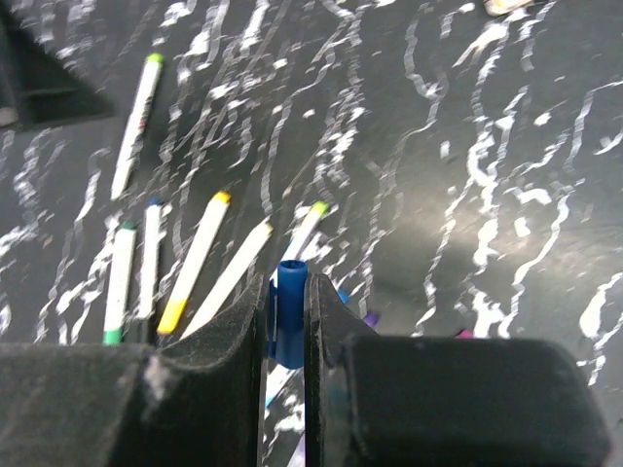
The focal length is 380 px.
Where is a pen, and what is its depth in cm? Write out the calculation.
Location: (217, 206)
Endpoints: (161, 334), (223, 191)
Size in the image = sqrt((223 - 161)**2 + (334 - 191)**2) = 156 px
Physical size ~ 13.0 cm
Distance from the camera = focal length * physical size / size in the image = 380 * 13.0 / 156 = 31.7 cm
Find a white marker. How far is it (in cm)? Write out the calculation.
Location: (152, 68)
Endpoints: (114, 199), (156, 54)
Size in the image = sqrt((156 - 114)**2 + (199 - 54)**2) = 151 px
Physical size ~ 13.5 cm
Distance from the camera = focal length * physical size / size in the image = 380 * 13.5 / 151 = 34.0 cm
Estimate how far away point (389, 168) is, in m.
0.27
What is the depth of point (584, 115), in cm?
22.7
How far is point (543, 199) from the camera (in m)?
0.23
